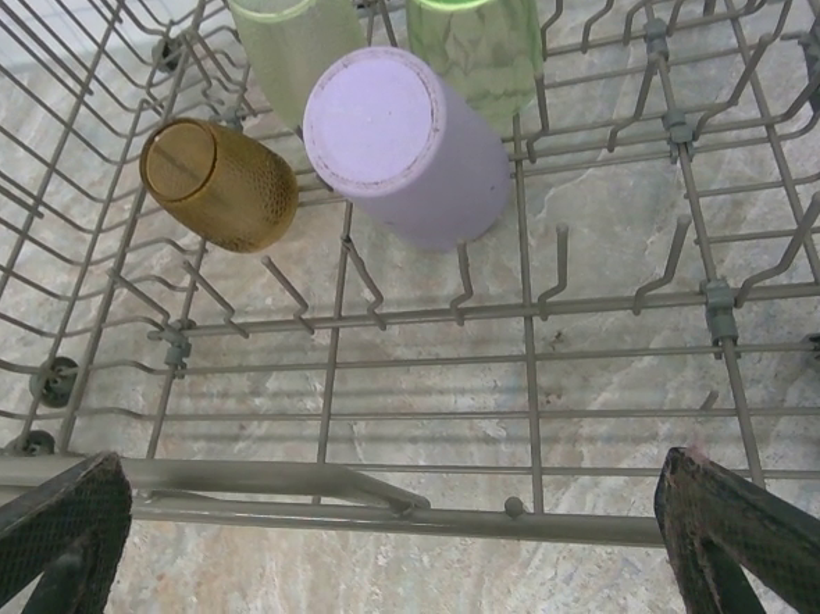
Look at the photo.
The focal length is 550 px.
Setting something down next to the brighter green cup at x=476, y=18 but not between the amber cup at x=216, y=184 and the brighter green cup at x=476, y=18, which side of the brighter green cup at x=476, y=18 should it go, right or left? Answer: right
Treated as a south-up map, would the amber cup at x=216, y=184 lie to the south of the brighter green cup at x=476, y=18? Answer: no
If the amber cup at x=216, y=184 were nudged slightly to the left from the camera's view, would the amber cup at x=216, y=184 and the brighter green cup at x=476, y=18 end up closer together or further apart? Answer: further apart
